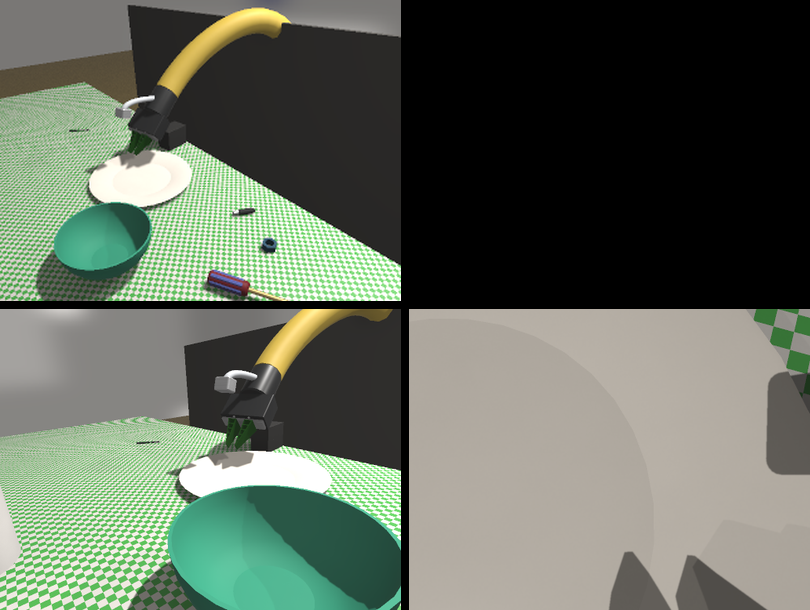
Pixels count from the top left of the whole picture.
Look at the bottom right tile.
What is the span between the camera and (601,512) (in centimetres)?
14.7

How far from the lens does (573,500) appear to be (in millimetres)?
149

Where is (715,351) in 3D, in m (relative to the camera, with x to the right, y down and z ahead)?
(0.036, -0.037, 0.153)

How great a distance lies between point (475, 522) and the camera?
0.148 m

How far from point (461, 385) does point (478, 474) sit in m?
0.034

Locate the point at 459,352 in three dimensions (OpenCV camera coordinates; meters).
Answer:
(-0.054, -0.039, 0.165)

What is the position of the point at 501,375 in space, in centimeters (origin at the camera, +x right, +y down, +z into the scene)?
(-3.8, -3.0, 16.2)

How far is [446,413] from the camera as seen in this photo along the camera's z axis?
158 millimetres

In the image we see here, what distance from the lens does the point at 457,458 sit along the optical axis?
0.504ft

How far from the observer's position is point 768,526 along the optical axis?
0.136m

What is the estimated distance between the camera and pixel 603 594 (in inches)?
5.52

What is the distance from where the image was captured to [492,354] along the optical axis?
164mm

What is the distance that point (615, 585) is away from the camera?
0.463 ft
